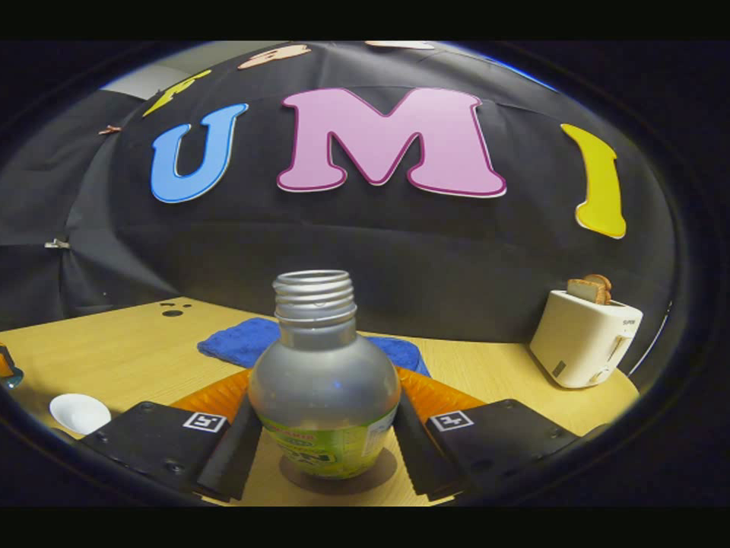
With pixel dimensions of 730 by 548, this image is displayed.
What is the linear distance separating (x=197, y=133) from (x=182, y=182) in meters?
0.145

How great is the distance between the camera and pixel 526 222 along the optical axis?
346 mm

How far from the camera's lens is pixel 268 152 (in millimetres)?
393

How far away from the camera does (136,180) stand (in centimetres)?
42.4

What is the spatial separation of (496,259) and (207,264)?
57.8cm

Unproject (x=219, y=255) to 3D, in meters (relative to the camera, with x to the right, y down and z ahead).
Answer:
(-0.307, -0.053, 0.470)

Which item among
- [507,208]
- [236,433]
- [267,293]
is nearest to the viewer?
[236,433]

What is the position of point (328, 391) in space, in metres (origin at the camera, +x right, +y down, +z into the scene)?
(-0.012, 0.048, 0.080)

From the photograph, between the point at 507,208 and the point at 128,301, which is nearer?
the point at 507,208

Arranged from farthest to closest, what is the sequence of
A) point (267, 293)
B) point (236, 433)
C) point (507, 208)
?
point (267, 293) → point (507, 208) → point (236, 433)

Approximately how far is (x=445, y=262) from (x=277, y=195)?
1.040 feet

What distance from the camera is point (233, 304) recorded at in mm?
504

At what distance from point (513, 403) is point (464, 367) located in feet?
0.918

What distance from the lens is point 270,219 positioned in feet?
1.402

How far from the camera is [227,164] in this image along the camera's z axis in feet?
1.329

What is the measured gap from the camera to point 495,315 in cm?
40.0

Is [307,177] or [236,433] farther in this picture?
[307,177]

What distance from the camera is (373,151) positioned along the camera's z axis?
365 millimetres

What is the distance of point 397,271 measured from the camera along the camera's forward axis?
1.359 feet

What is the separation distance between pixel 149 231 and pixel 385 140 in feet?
2.097

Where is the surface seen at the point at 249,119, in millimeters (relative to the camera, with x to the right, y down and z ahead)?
(-209, -371, 379)

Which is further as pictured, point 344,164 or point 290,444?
point 344,164

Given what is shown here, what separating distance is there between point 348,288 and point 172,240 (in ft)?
2.008
